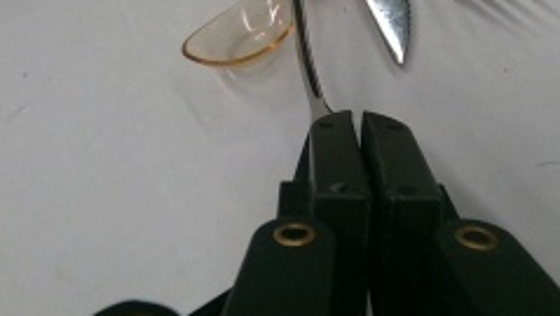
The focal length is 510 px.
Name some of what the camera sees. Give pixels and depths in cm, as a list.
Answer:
- metal spoon [298,12]: 15.0 cm

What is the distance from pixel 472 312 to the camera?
58mm

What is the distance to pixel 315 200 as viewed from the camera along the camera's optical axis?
0.249ft

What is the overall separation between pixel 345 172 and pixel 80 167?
3.74 inches

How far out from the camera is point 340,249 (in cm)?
7.7

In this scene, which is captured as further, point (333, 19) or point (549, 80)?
point (333, 19)

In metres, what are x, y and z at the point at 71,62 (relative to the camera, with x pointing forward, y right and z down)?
(0.168, -0.068, -0.032)

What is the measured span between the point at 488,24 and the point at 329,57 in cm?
4.7

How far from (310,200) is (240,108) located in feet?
0.236

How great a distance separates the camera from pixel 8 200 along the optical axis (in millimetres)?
149

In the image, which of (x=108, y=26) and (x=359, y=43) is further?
(x=108, y=26)

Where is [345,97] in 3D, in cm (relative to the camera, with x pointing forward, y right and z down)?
(14.1, 1.8, -1.7)

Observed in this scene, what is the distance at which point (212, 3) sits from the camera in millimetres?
166

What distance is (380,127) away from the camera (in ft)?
0.309

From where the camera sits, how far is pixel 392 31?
0.146m

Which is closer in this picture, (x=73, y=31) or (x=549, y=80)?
(x=549, y=80)

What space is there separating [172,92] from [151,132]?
0.046 ft

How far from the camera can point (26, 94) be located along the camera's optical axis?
0.166 m
